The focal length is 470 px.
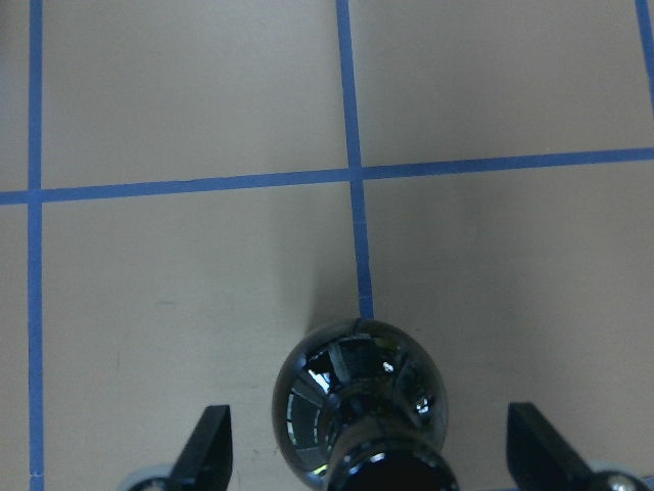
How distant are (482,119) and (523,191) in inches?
2.52

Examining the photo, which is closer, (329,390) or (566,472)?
(566,472)

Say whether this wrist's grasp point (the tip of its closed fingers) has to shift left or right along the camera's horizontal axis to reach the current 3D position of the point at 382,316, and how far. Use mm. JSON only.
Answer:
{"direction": "right", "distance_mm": 26}

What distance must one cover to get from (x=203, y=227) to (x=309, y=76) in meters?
0.142

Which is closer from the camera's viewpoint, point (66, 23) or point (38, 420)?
point (38, 420)

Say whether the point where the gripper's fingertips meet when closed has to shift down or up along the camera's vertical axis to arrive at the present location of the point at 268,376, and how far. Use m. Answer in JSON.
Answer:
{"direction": "down", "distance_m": 0.037}

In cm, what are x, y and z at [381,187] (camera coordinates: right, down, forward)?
(3.8, -4.3, 35.8)

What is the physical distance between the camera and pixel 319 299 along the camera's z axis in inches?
13.68

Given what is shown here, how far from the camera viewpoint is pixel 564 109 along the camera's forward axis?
0.367m

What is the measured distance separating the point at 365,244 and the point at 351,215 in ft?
0.081

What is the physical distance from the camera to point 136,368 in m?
0.340

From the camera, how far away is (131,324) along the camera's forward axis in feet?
1.127

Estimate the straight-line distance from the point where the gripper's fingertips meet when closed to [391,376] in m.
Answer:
0.025

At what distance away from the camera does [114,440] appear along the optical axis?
33.4cm

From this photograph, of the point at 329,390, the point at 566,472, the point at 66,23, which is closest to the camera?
the point at 566,472

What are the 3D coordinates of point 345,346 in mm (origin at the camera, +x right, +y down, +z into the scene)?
(6, 40, 188)

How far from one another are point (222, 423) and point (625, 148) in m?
0.368

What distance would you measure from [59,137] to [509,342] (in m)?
0.370

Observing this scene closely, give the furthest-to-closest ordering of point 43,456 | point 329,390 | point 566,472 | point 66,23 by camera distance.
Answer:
point 66,23 → point 43,456 → point 329,390 → point 566,472

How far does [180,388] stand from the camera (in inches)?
13.35

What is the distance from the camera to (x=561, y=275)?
35.3 cm

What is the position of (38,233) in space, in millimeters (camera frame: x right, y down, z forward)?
(-217, -8, 349)

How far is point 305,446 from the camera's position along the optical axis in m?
0.181

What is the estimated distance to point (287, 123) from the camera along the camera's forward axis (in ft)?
1.188

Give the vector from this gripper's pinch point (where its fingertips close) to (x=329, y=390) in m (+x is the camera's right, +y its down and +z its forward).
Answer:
(-0.013, -0.004, 0.017)

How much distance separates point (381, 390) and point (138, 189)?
268 mm

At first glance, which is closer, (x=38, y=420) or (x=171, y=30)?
(x=38, y=420)
